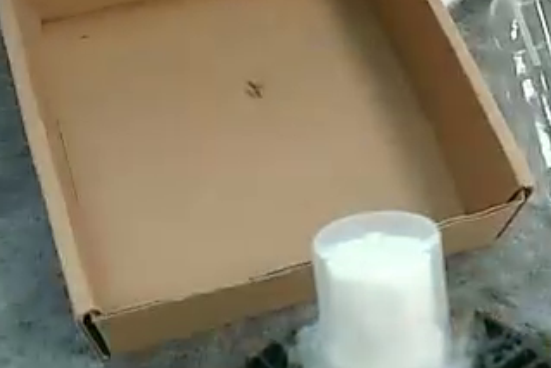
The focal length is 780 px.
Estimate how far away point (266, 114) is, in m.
0.308
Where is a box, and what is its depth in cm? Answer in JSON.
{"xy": [240, 111], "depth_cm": 30.8}
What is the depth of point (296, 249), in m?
0.284
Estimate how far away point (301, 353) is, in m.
0.121
